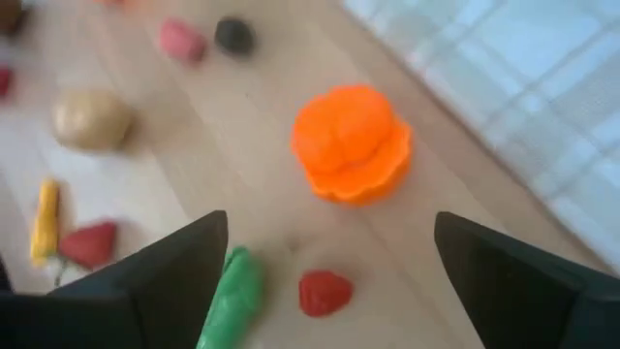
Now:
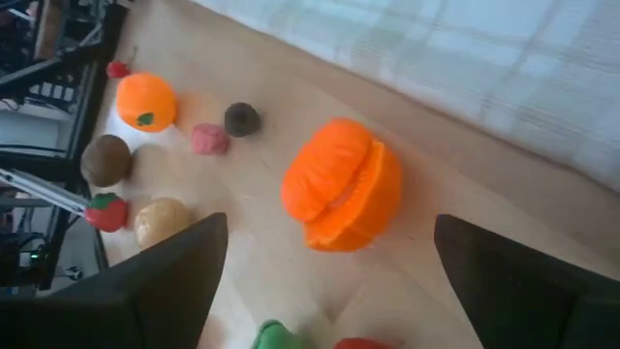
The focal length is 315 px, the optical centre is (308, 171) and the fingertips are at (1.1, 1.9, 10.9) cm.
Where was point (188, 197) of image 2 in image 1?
[123, 91]
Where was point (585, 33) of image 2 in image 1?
[568, 92]
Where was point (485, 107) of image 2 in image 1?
[490, 122]
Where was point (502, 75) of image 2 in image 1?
[504, 100]
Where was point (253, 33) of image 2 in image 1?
out of view
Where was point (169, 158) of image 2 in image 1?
[98, 37]
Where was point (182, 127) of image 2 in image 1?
[132, 9]
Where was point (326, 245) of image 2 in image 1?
[341, 199]
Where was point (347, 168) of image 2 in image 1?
[374, 138]
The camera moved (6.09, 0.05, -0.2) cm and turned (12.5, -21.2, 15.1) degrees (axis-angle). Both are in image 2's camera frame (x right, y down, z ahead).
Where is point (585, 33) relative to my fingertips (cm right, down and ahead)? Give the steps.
Match in image 1: (568, 92)
Lens distortion: small
With the camera's turn undone = (568, 92) rotated by (-12.5, 21.2, -15.1) degrees = (787, 30)
Disparity in x = 787 - 585 = 202 px
Pixels from centre = 787 - 308 = 479 px
Depth = (focal length · move right - pixels from centre · move ahead) / disparity = (315 · 6.09 - 479 · (-0.2)) / 202 = (1918.35 - (-95.8)) / 202 = 2014.15 / 202 = 10.0 cm
Right of the camera = (x - centre x) · depth / focal length = (585 - 308) · 10.0 / 315 = 8.8 cm
Down from the camera = (y - centre y) · depth / focal length = (33 - 171) · 10.0 / 315 = -4.4 cm
Offset = (right, down, depth) - fingertips = (8.8, -4.4, 10.0) - (1.1, 1.9, 10.9) = (7.7, -6.3, -0.9) cm
Between the fingers? no
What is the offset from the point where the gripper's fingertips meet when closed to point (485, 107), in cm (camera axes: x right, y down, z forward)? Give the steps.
Match in image 1: (490, 122)
Lens distortion: small
With the camera's turn undone = (490, 122) rotated by (-12.5, 21.2, -15.1) degrees = (668, 107)
Disparity in x = 668 - 485 = 183 px
Pixels from centre = 668 - 308 = 360 px
Depth = (focal length · move right - pixels from centre · move ahead) / disparity = (315 · 6.09 - 360 · (-0.2)) / 183 = (1918.35 - (-72)) / 183 = 1990.35 / 183 = 10.9 cm
Right of the camera = (x - centre x) · depth / focal length = (485 - 308) · 10.9 / 315 = 6.1 cm
Down from the camera = (y - centre y) · depth / focal length = (107 - 171) · 10.9 / 315 = -2.2 cm
Offset = (right, down, depth) - fingertips = (6.1, -2.2, 10.9) - (1.1, 1.9, 10.9) = (5.0, -4.1, 0.0) cm
Between the fingers? no
